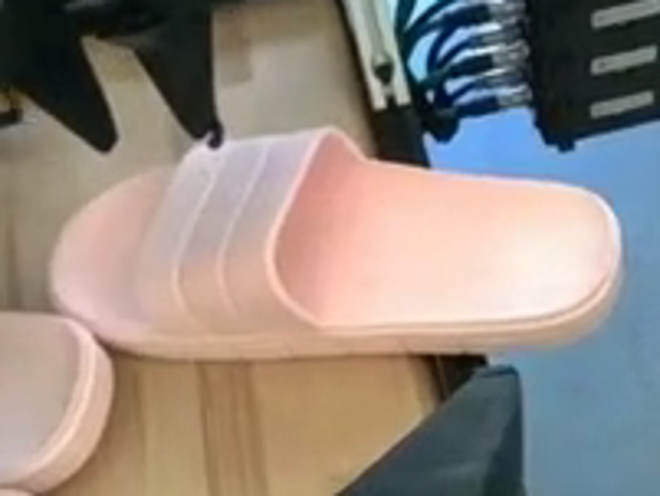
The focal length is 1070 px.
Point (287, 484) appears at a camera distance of 44.5 centimetres.
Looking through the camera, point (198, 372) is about 48.3 centimetres away.
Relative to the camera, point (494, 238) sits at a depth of 45.8 centimetres.
